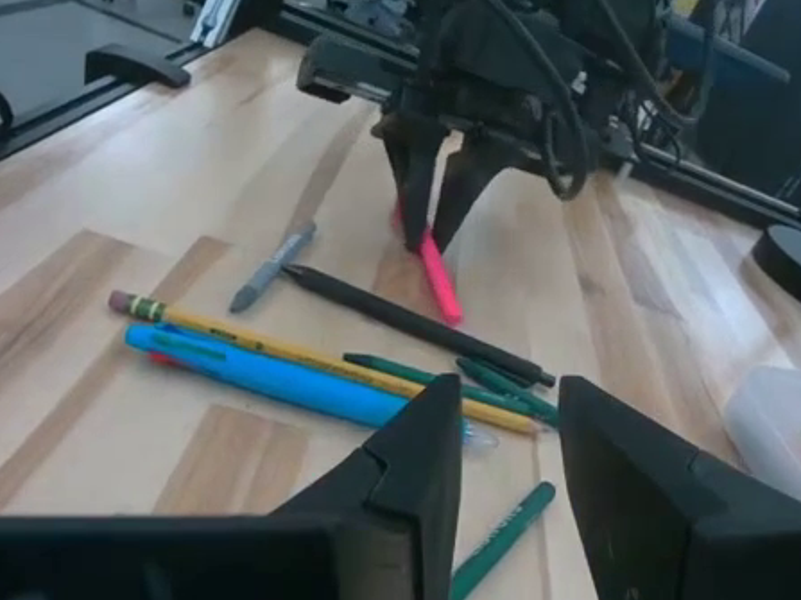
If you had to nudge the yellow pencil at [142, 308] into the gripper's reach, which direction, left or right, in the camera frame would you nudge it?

Right

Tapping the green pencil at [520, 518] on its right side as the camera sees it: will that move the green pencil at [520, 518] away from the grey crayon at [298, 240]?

No

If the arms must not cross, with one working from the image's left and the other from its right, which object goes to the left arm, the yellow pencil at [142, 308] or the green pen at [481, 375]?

The yellow pencil

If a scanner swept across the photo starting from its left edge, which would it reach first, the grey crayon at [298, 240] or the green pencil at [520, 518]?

The grey crayon

